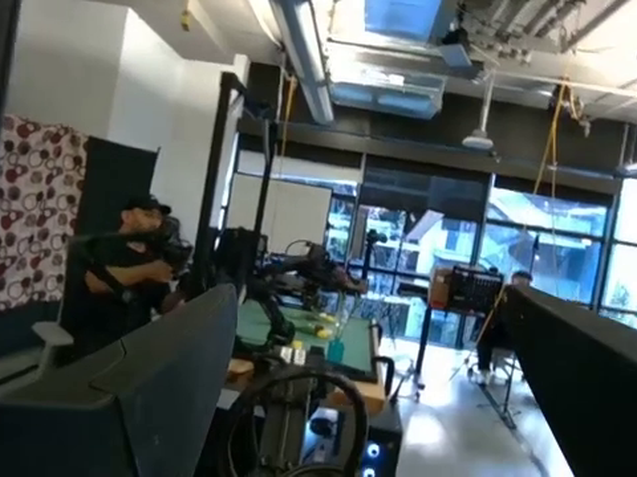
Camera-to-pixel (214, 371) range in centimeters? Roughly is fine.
9 cm

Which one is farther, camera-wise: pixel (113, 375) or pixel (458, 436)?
pixel (458, 436)

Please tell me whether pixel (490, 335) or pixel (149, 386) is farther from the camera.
pixel (490, 335)

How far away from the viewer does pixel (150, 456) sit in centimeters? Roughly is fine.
7 cm

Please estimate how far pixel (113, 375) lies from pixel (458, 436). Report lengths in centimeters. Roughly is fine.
333 cm

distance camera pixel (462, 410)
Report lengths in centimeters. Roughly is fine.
337 cm

